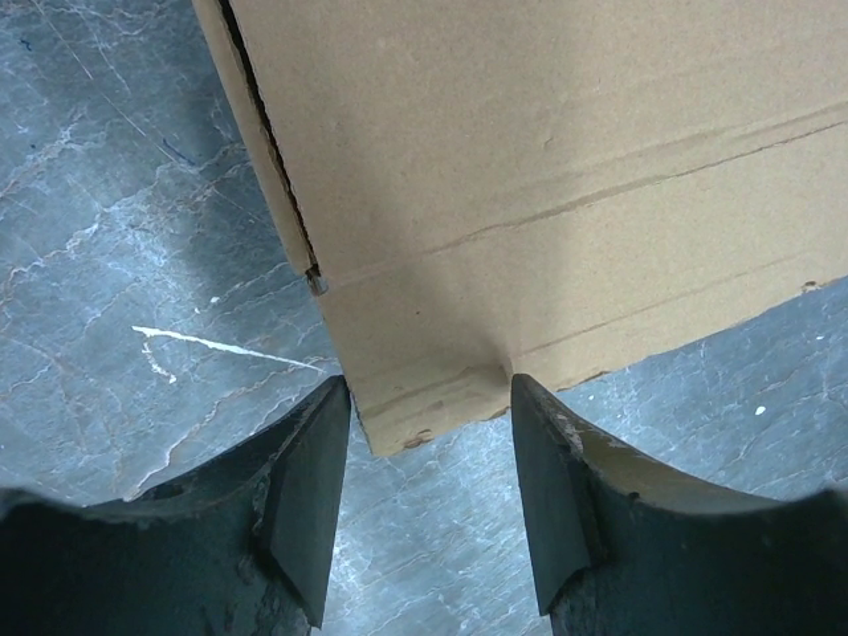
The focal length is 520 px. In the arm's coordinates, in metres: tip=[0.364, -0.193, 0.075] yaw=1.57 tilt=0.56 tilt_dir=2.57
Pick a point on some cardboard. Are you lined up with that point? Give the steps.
Cardboard: at (558, 191)
Going straight down, the gripper lands at: (423, 383)
Gap right in the image: about 0.032 m
Gap up in the image: about 0.054 m
Image right, in the arm's axes = (cos(yaw), sin(yaw)) = (cos(1.57), sin(1.57)) = (0.001, 1.000)
Image up, in the arm's axes = (-sin(yaw), cos(yaw)) = (-1.000, 0.001)
Move = gap right * image right + gap up * image up = 0.032 * (0.001, 1.000) + 0.054 * (-1.000, 0.001) = (-0.054, 0.032) m
Goal = tip + move = (0.364, -0.193) + (-0.054, 0.032) = (0.310, -0.161) m
Length of the move = sqrt((-0.054)^2 + 0.032^2) = 0.063 m
Lined up (within 0.02 m)? 0.063 >= 0.02, so no
